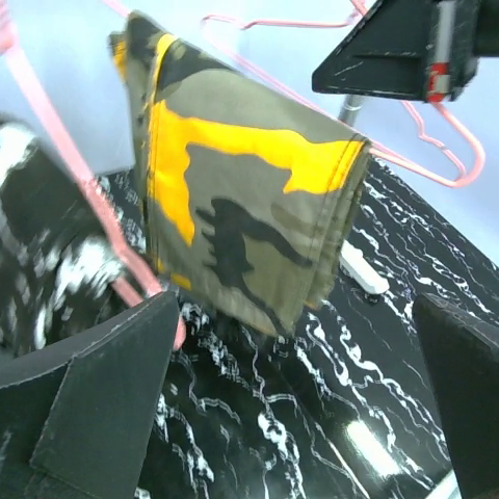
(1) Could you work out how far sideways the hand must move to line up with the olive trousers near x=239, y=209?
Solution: 2in left.
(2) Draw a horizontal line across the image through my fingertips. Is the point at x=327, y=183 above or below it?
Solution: Above.
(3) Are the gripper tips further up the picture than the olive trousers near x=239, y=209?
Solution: No.
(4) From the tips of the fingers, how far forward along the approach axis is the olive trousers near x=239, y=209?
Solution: 7in.
